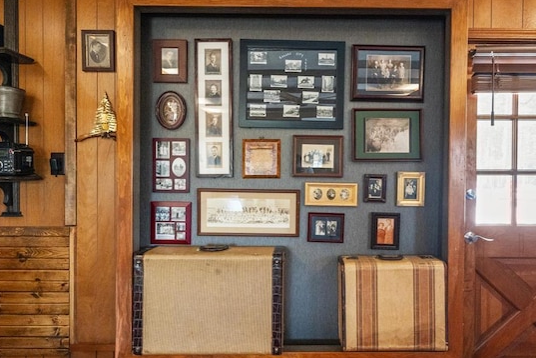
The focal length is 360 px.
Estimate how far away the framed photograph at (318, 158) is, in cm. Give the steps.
Edges: (292, 156), (343, 156)
Physical size ≈ 28.5 cm
Size in the image = 343 − 292 = 51 px
Depth = focal length × physical size ÷ size in the image = 360 × 28.5 ÷ 51 = 201.2 cm
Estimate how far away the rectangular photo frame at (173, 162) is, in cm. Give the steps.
Edges: (170, 138), (170, 192)
Physical size ≈ 30.2 cm
Size in the image = 192 − 138 = 54 px
Depth = focal length × physical size ÷ size in the image = 360 × 30.2 ÷ 54 = 201.3 cm
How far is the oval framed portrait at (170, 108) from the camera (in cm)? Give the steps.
Edges: (170, 90), (170, 130)
Physical size ≈ 21.8 cm
Size in the image = 130 − 90 = 40 px
Depth = focal length × physical size ÷ size in the image = 360 × 21.8 ÷ 40 = 196.2 cm
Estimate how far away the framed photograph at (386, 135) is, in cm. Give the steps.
Edges: (352, 134), (421, 134)
Physical size ≈ 38.5 cm
Size in the image = 421 − 352 = 69 px
Depth = focal length × physical size ÷ size in the image = 360 × 38.5 ÷ 69 = 200.9 cm
